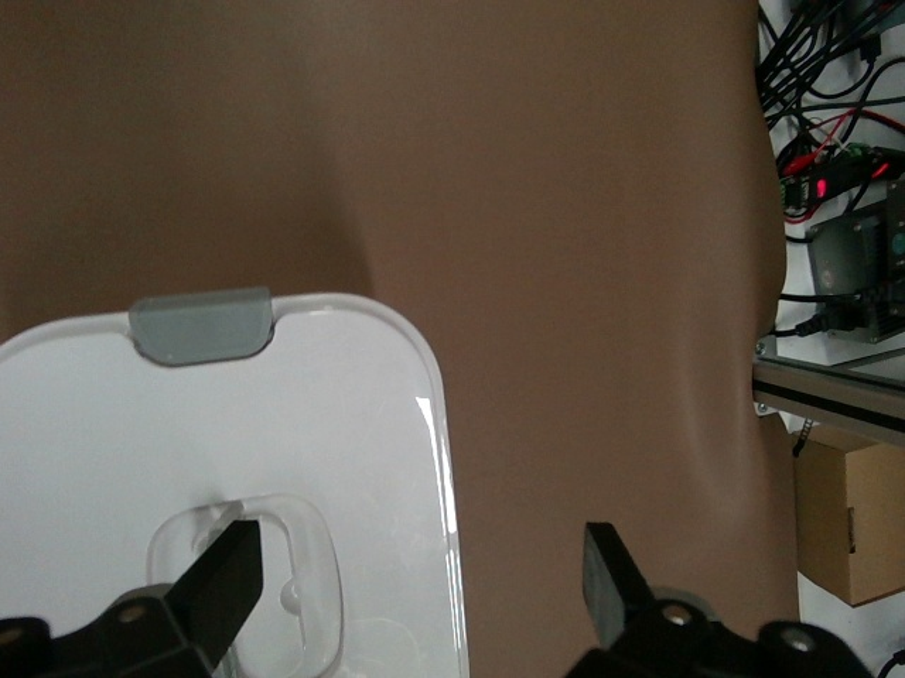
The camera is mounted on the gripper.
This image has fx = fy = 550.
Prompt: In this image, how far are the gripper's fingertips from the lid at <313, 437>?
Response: around 5.7 in

